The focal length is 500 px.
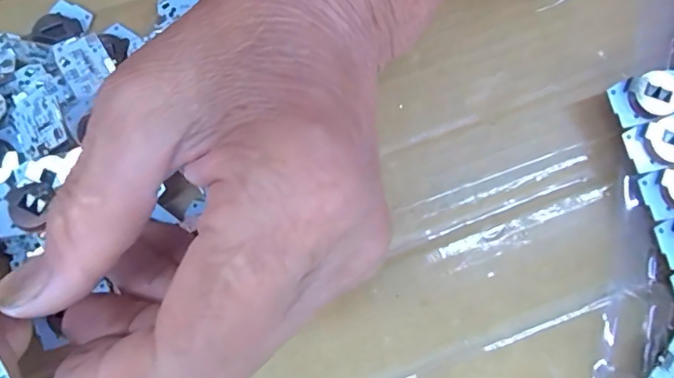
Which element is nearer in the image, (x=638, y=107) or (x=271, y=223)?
(x=271, y=223)

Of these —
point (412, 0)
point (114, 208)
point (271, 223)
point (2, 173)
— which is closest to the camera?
point (271, 223)

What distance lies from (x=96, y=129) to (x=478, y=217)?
0.143 metres

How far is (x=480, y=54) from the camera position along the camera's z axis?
0.705ft

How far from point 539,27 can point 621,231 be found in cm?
9.1

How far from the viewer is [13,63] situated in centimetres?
20.1

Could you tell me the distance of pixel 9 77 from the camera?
20.0 cm

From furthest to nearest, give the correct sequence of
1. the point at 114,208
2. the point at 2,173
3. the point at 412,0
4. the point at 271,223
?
the point at 2,173 → the point at 412,0 → the point at 114,208 → the point at 271,223

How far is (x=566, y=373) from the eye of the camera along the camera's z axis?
193 mm

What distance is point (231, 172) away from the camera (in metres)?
0.100

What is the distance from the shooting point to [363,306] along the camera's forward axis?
194 mm

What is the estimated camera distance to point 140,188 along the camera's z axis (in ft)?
0.399

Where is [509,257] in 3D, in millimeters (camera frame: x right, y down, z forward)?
(67, 27, 199)

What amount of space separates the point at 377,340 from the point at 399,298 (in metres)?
0.018

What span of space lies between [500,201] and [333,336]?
8.4 cm

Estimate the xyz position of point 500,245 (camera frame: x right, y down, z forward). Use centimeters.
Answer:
(6.4, 2.2, 20.0)

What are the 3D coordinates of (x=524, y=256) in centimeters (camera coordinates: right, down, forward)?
(7.3, 2.6, 19.9)

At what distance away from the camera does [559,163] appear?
0.204 metres

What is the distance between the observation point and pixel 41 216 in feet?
0.582

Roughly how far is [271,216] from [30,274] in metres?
0.072

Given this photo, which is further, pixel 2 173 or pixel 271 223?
pixel 2 173

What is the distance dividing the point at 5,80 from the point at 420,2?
0.550 ft
